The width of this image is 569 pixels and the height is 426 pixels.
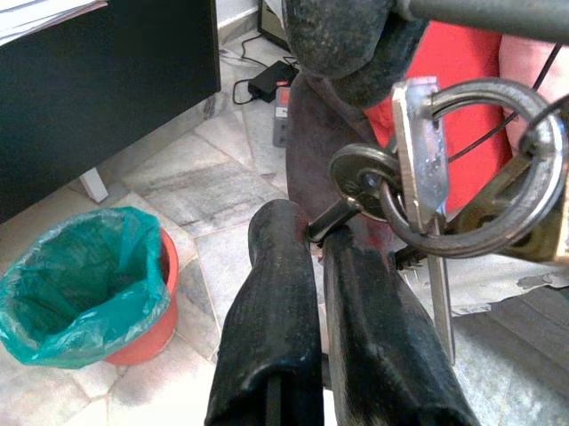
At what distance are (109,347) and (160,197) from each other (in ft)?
1.698

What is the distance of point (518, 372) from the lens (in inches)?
31.72

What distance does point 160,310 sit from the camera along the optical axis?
56.4 cm

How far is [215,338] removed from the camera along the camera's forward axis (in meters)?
0.791

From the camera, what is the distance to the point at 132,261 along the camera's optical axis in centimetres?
68.7

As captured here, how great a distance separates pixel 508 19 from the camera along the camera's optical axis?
0.074 meters

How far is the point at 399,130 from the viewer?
0.222 feet

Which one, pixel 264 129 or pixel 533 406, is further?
pixel 264 129

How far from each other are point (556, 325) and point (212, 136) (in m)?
0.970

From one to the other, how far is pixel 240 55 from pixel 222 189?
650 mm

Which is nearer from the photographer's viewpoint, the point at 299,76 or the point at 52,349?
the point at 52,349

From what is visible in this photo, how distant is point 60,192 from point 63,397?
1.679 ft

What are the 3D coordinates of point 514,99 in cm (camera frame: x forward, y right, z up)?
(6.9, 4.5, 2.3)

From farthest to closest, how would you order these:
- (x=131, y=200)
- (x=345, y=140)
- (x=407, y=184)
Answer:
1. (x=131, y=200)
2. (x=345, y=140)
3. (x=407, y=184)

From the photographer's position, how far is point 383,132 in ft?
1.589

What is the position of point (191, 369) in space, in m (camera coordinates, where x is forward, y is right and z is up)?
(0.751, -0.202, -0.329)

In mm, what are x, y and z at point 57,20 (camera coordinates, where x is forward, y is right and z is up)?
(494, -322, 273)

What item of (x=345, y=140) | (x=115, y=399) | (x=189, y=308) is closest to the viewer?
(x=345, y=140)

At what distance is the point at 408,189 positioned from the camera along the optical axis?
2.59 inches

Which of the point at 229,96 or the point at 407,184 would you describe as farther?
the point at 229,96

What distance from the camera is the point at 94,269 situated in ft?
2.281

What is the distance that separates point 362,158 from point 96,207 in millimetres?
1005

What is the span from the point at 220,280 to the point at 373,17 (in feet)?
2.732
